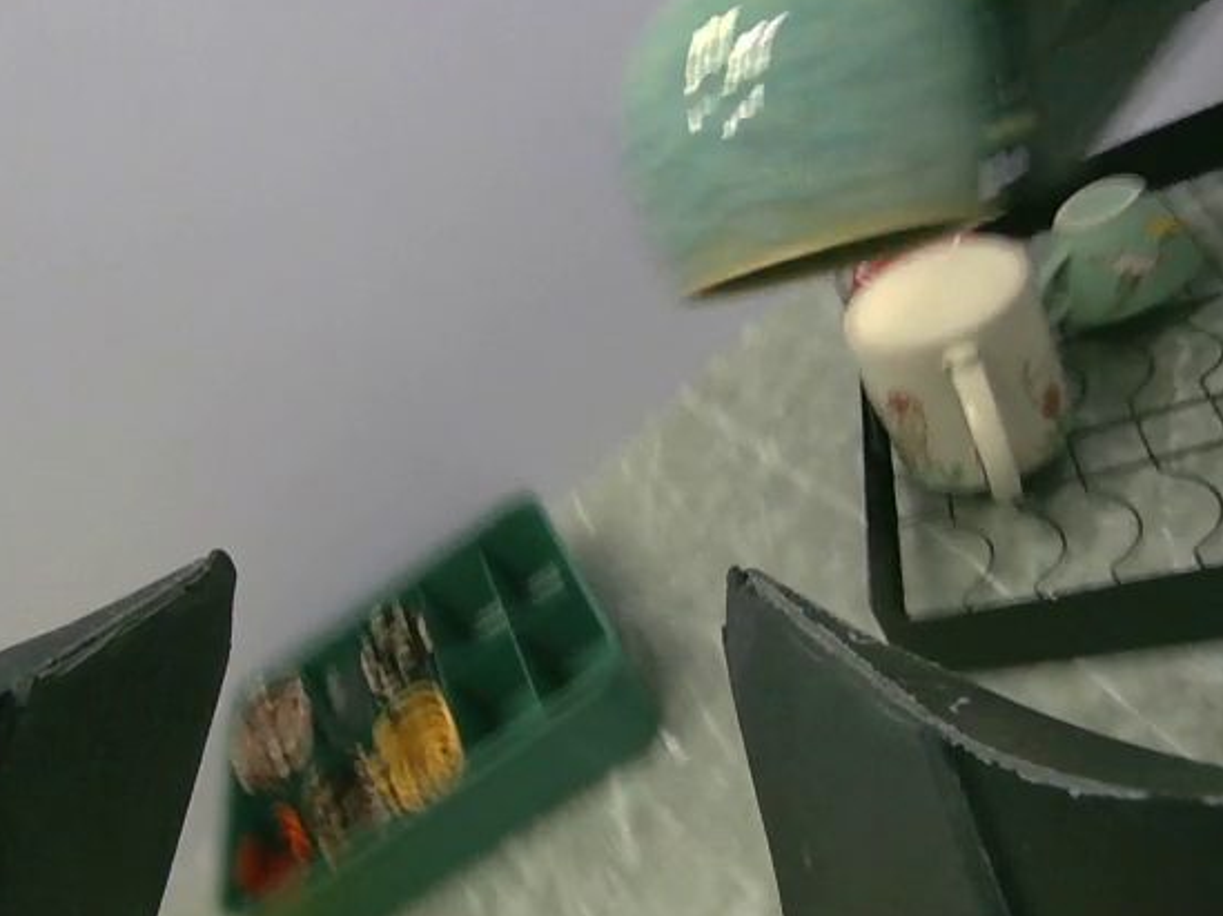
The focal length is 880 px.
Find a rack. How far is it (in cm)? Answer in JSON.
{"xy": [892, 587], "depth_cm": 47.8}
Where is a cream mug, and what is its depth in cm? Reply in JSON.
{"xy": [961, 364], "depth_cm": 45.8}
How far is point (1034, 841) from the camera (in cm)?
6.1
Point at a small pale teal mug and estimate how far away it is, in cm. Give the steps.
Location: (1117, 248)
Edge pixels: (1087, 186), (1138, 314)
Span in the image = sqrt((1138 - 1087)^2 + (314 - 186)^2) = 138 px
True span ≈ 9.0 cm
Distance from the camera = focal length * true span / span in the image = 880 * 9.0 / 138 = 57.4 cm
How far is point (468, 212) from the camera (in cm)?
71.1
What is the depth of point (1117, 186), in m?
0.55
